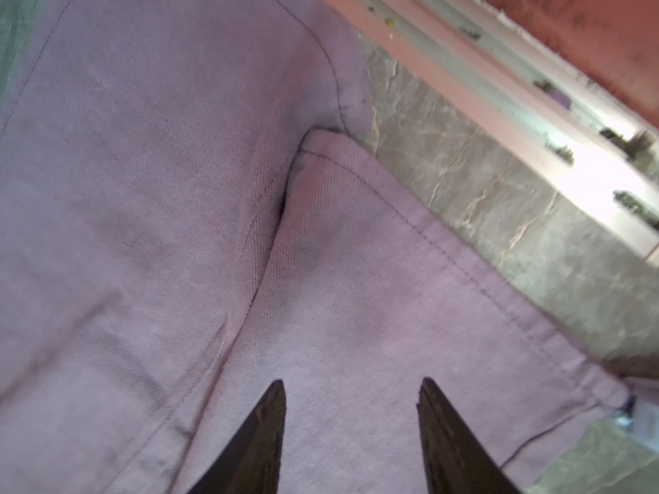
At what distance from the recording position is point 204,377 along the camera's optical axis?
0.602 ft

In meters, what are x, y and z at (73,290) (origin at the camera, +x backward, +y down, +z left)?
(-0.197, 0.026, 0.168)

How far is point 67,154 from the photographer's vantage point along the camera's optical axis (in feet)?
0.62

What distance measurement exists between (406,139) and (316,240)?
0.236 feet

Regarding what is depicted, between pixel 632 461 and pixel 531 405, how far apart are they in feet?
0.19

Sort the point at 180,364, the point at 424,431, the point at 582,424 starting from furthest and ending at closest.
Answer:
the point at 180,364, the point at 582,424, the point at 424,431

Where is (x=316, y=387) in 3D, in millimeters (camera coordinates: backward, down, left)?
(-169, 79, 7)

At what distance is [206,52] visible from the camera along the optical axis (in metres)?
0.17

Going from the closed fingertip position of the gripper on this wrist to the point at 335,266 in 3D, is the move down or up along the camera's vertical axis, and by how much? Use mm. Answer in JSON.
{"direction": "up", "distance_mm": 38}

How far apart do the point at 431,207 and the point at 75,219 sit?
224 mm

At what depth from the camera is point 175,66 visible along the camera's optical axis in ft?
0.56

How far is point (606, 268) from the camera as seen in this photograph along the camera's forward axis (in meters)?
0.13

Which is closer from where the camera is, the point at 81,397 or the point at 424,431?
the point at 424,431

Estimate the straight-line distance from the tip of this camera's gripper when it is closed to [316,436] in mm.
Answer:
98

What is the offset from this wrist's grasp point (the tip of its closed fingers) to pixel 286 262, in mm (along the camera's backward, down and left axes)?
(-71, -40, 30)

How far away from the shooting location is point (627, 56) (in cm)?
14.0

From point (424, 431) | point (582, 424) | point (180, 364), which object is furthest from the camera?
point (180, 364)

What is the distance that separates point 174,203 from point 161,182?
1.5 cm

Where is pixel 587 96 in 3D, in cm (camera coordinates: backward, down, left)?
(-16.8, -9.2, -16.9)

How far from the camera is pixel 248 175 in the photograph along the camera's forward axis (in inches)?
6.55

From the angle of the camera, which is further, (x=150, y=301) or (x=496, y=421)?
(x=150, y=301)

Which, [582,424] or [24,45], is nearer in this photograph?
[582,424]

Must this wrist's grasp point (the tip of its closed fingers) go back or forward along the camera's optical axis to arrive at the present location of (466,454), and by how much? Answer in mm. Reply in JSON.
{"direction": "back", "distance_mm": 32}

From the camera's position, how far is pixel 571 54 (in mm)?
163

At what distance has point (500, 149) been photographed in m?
0.14

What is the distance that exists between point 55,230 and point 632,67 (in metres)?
0.36

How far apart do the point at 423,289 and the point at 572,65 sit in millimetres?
171
